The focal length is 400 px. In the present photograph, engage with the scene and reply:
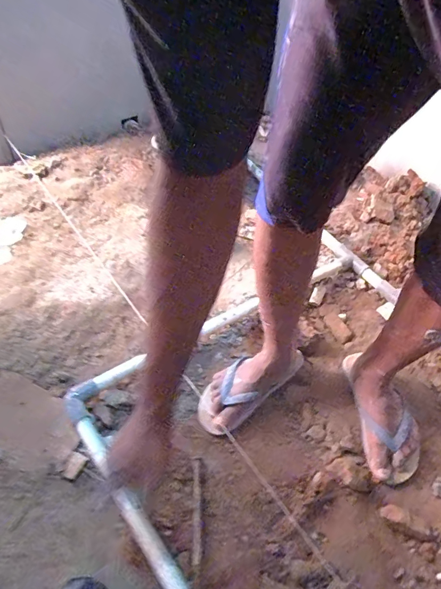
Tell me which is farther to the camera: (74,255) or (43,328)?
(74,255)

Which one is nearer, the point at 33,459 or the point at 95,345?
the point at 33,459

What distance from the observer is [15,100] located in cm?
130.1

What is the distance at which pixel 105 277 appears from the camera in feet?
3.076

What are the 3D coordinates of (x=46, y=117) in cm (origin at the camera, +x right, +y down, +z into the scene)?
(-62.0, -62.9, 141.4)

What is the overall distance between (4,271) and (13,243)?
11.7cm

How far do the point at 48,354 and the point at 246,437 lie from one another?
427mm

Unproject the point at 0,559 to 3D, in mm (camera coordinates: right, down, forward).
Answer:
(-325, 391, 587)

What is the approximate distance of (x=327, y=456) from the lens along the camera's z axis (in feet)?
2.449

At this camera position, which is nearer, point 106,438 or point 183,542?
point 183,542

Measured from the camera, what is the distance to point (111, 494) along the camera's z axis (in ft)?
2.145

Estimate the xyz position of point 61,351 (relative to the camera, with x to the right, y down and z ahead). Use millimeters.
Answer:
(-324, 116, 812)

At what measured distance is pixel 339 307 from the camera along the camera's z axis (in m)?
1.008

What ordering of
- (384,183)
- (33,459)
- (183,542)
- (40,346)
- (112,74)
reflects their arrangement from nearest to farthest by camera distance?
(183,542) → (33,459) → (40,346) → (384,183) → (112,74)

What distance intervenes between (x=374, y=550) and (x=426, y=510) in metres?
0.120

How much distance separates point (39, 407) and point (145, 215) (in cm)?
59.8

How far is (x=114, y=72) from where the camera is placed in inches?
65.11

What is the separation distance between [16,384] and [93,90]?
1275mm

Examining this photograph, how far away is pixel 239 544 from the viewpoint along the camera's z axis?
2.080 feet

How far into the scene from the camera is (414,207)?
45.69 inches

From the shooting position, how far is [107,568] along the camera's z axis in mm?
587

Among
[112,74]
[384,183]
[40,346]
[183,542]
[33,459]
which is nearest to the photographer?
[183,542]

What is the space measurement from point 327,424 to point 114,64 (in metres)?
1.628
